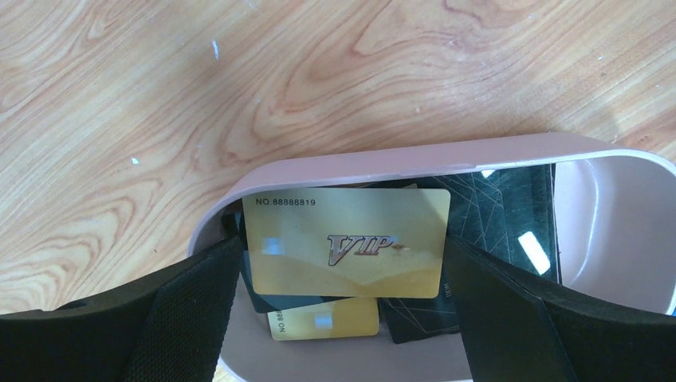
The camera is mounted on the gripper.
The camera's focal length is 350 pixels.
How long would the gold VIP credit card at x=339, y=318 be if I held it up to a ruler?
a) 54 mm
b) 106 mm
c) 417 mm
d) 210 mm
a
how far away is the gold VIP credit card at x=339, y=318 from the camera in this shot
a) 96 mm
b) 168 mm
c) 54 mm
b
